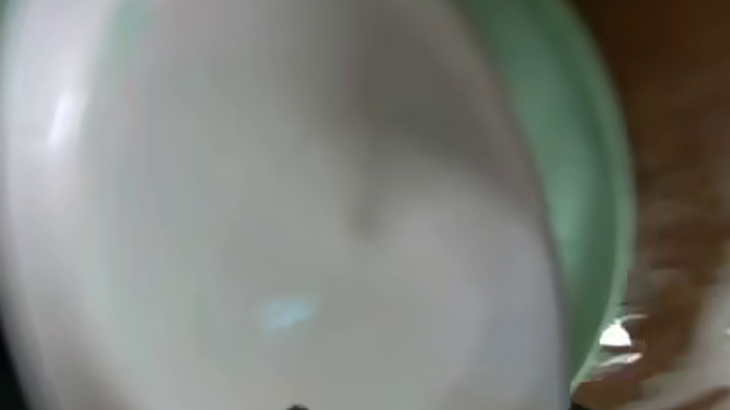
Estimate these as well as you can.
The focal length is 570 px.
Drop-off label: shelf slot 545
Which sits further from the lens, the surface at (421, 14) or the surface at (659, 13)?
surface at (421, 14)
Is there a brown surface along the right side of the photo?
Yes, a brown surface is visible along the right side.
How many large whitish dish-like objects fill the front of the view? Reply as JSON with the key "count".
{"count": 1}
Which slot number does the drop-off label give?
The label gives slot number 545.
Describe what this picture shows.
A blurry close-up shows a large, shiny whitish dish-like object in front of a pale green one, with a brown surface and something shiny at the right.
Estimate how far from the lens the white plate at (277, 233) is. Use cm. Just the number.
19.1
